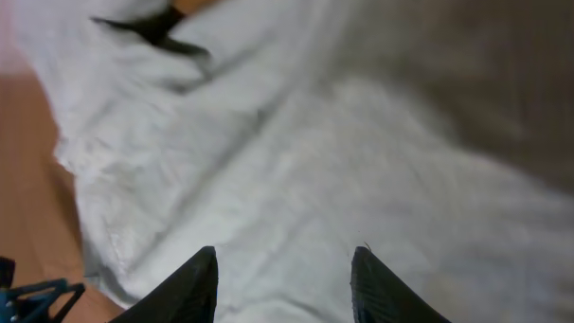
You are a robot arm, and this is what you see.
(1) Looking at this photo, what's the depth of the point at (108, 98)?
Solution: 32.3 centimetres
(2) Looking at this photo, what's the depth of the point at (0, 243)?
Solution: 79.4 centimetres
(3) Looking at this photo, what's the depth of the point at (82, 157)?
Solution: 41.7 centimetres
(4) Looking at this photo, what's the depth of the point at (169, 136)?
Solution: 26.4 centimetres
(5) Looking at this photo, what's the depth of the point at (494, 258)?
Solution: 12.8 centimetres
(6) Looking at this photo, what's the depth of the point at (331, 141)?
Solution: 16.5 centimetres
